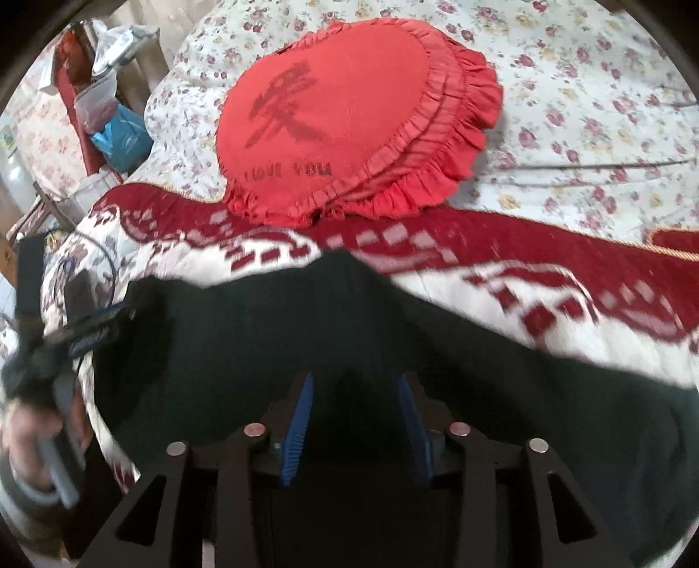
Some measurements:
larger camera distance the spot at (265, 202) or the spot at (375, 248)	the spot at (265, 202)
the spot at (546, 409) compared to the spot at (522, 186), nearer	the spot at (546, 409)
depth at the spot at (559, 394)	0.10 m
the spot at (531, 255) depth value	0.19 m
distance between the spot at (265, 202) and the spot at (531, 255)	0.30 m
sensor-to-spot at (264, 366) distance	0.15 m
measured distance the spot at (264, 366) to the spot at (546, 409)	0.16 m
